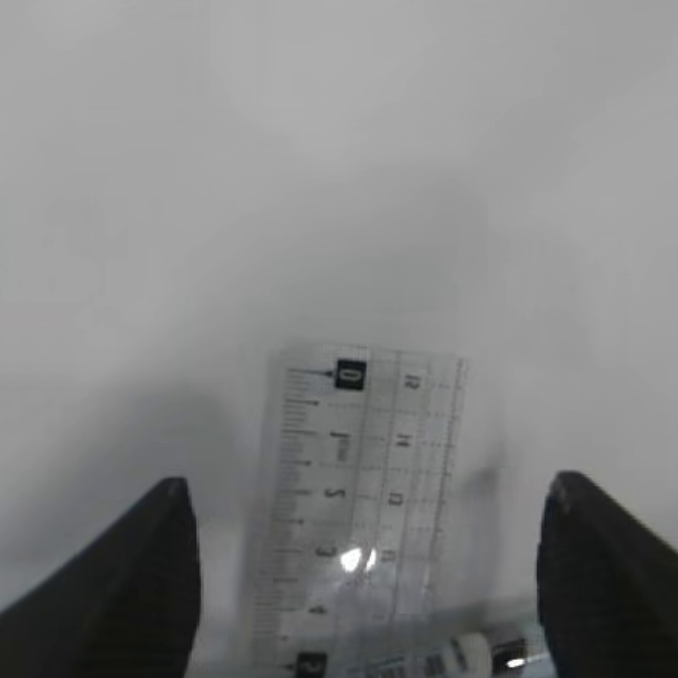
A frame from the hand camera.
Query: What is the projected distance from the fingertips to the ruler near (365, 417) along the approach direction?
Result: Looks like 0.018 meters.
